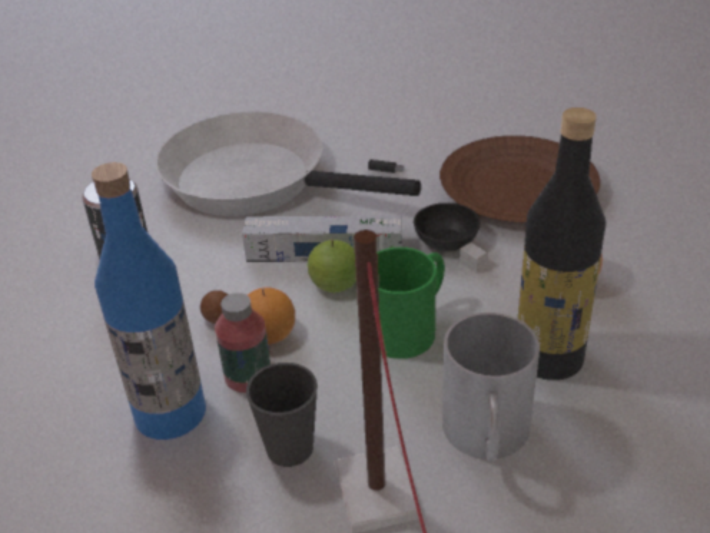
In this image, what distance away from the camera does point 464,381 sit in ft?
2.65

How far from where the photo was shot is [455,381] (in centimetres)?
81.7

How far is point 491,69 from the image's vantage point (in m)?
1.51

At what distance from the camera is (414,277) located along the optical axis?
3.258 ft

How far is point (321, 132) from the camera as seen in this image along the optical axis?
1.37 m

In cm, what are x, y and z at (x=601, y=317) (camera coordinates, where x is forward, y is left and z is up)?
(101.1, -28.6, -5.9)

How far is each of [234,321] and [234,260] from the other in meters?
0.24

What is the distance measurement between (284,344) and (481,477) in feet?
0.92

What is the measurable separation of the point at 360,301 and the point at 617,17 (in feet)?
3.99

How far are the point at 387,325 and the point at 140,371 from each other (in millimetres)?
266

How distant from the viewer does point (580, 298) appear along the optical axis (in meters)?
0.87

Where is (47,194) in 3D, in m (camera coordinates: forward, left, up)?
(1.266, 0.447, 0.105)

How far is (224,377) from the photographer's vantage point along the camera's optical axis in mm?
954

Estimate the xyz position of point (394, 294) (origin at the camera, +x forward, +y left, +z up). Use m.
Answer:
(0.915, -0.041, -0.029)

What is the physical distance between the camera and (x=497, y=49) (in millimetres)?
1577

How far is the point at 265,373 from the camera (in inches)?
33.49
